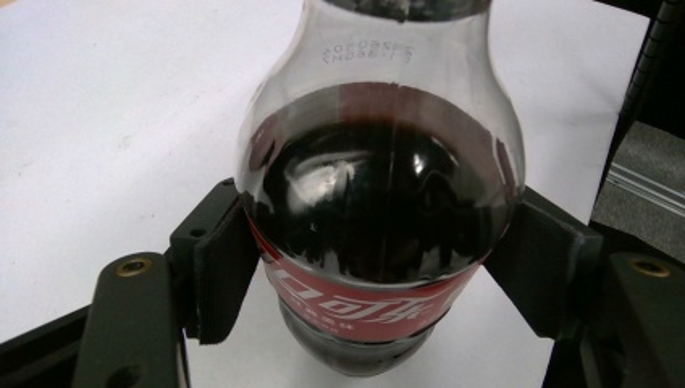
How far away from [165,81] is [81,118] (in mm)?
63

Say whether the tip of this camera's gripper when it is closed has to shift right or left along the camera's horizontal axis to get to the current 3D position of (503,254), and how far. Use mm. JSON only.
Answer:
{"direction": "right", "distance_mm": 35}

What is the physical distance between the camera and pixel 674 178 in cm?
102.8

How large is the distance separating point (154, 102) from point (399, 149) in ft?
0.809

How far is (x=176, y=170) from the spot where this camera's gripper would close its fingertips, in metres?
0.161

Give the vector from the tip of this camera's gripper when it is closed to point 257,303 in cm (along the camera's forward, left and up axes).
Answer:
(6.9, 5.4, -5.4)

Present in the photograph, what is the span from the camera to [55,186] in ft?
0.695

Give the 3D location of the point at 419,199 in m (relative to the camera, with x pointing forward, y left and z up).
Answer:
(0.068, -0.015, -0.001)

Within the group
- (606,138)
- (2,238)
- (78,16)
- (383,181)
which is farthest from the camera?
(78,16)

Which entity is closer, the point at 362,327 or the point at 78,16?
the point at 362,327

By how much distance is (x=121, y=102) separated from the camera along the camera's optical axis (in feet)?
0.831

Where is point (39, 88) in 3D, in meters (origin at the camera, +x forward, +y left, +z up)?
(0.257, 0.224, 0.079)

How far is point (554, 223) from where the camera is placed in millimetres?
80

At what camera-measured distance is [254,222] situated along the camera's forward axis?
0.260ft

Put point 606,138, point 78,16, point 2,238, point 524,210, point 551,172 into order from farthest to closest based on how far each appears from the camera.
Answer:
point 78,16
point 606,138
point 551,172
point 2,238
point 524,210

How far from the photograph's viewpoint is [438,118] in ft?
0.221

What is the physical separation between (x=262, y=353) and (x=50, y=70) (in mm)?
273

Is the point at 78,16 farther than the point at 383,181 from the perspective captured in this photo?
Yes

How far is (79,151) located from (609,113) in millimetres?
383

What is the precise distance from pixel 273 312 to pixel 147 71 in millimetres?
217

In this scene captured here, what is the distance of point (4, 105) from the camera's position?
246mm

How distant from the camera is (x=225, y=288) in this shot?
82mm

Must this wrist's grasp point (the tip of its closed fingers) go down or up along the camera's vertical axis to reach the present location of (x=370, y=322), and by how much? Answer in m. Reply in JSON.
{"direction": "down", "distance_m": 0.028}

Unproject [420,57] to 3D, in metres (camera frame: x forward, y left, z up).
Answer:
(0.062, -0.014, 0.024)

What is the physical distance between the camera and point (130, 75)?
269 millimetres

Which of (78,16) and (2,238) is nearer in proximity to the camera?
(2,238)

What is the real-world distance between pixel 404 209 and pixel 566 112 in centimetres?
26.6
